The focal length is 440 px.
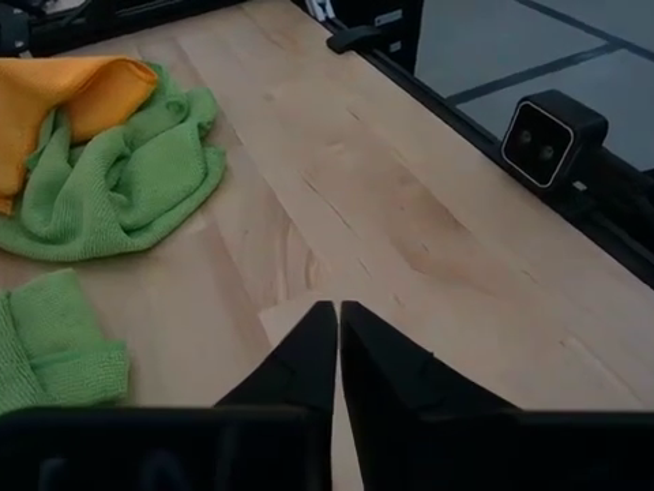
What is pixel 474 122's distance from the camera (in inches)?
13.83

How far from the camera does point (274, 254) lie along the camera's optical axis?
273 millimetres

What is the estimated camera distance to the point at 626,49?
2261mm

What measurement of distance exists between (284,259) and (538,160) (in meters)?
0.170

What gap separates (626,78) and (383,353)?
2.564 m

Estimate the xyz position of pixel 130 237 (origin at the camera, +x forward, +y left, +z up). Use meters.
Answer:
(0.267, 0.122, 0.005)

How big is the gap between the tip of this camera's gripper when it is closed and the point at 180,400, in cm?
14.1

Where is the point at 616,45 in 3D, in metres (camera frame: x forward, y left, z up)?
(2.297, -1.461, 1.011)

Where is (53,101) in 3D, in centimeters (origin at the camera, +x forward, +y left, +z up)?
(29.4, 18.9, 9.9)

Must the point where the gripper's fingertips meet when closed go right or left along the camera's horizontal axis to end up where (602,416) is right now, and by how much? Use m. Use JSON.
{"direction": "right", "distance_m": 0.018}

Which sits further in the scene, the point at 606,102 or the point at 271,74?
the point at 606,102

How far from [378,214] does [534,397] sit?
0.138 meters

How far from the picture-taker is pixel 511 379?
214 mm

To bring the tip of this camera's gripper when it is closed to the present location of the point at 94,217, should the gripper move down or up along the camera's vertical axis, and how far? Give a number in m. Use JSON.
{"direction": "up", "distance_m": 0.037}

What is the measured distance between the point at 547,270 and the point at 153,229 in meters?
0.239

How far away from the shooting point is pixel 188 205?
0.296m

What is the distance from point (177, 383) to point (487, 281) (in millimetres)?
176

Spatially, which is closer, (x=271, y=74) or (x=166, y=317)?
(x=166, y=317)

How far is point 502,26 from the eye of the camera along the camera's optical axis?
250.1 cm

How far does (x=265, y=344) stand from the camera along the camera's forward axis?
232 mm

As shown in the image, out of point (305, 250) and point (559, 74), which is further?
point (559, 74)

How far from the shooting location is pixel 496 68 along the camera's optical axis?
86.93 inches

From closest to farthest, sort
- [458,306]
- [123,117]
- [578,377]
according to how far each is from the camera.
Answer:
1. [578,377]
2. [458,306]
3. [123,117]

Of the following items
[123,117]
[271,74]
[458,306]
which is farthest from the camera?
[271,74]

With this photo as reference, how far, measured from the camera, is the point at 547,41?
2.365m

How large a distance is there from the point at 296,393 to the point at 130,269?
0.241 metres

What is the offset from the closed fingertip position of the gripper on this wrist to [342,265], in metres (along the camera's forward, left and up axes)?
(0.156, -0.004, 0.008)
